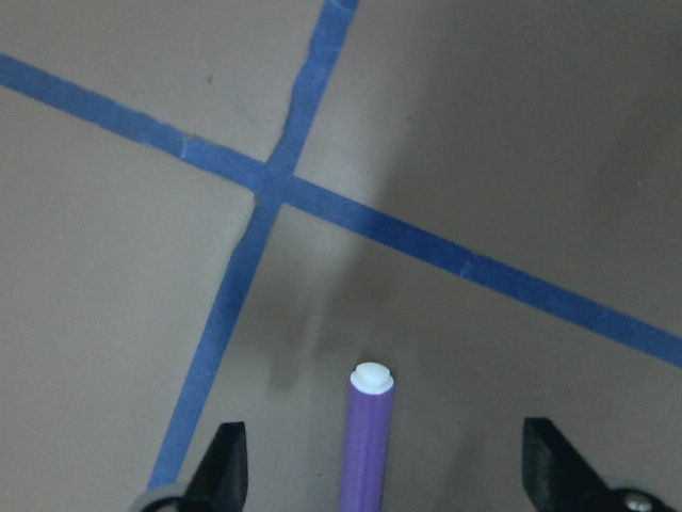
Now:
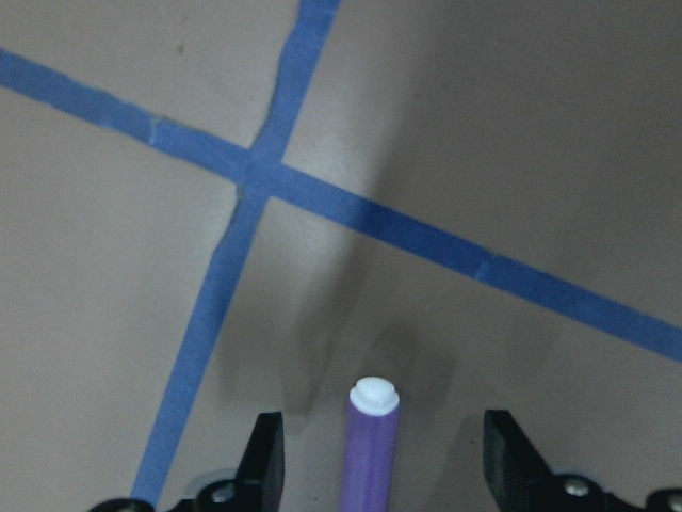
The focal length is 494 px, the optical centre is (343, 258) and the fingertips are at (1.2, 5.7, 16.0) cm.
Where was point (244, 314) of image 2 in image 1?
[258, 305]
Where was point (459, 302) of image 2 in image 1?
[446, 296]
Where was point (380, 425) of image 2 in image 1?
[377, 404]
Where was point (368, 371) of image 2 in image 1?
[366, 357]
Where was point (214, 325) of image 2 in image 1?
[232, 316]
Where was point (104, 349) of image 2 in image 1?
[135, 337]
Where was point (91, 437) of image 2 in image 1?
[119, 417]
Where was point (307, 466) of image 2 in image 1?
[311, 443]
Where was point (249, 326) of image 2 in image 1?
[263, 317]
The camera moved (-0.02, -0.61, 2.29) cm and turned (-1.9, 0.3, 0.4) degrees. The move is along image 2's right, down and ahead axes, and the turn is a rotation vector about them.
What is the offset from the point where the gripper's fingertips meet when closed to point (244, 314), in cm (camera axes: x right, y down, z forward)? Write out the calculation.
Same point in image 1: (258, 305)
Lens distortion: small
With the camera's turn undone = (258, 305) rotated by (1.9, -0.3, -0.4) degrees = (256, 289)
Parallax in y = 289 − 314 = -25 px
Pixels from centre = 289 − 258 = 31 px
Depth = (focal length × move down − pixels from centre × move ahead) ÷ parallax = (494 × (-0.61) − 31 × 2.29) ÷ (-25) = (-301.34 − 70.99) ÷ (-25) = -372.33 ÷ (-25) = 14.9 cm
Right of the camera = (x − centre x) × depth ÷ focal length = (244 − 343) × 14.9 ÷ 494 = -3.0 cm
Down from the camera = (y − centre y) × depth ÷ focal length = (314 − 258) × 14.9 ÷ 494 = 1.7 cm
Offset = (right, down, depth) − fingertips = (-3.0, 1.7, 14.9) − (1.2, 5.7, 16.0) = (-4.2, -4.0, -1.1) cm
Between the fingers? no
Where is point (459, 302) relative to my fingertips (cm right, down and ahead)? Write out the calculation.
Same point in image 1: (446, 296)
Lens distortion: small
With the camera's turn undone = (446, 296) rotated by (1.9, -0.3, -0.4) degrees = (443, 279)
Parallax in y = 279 − 302 = -23 px
Pixels from centre = 279 − 258 = 21 px
Depth = (focal length × move down − pixels from centre × move ahead) ÷ parallax = (494 × (-0.61) − 21 × 2.29) ÷ (-23) = (-301.34 − 48.09) ÷ (-23) = -349.43 ÷ (-23) = 15.2 cm
Right of the camera = (x − centre x) × depth ÷ focal length = (459 − 343) × 15.2 ÷ 494 = 3.6 cm
Down from the camera = (y − centre y) × depth ÷ focal length = (302 − 258) × 15.2 ÷ 494 = 1.4 cm
Offset = (right, down, depth) − fingertips = (3.6, 1.4, 15.2) − (1.2, 5.7, 16.0) = (2.4, -4.3, -0.8) cm
Between the fingers? no
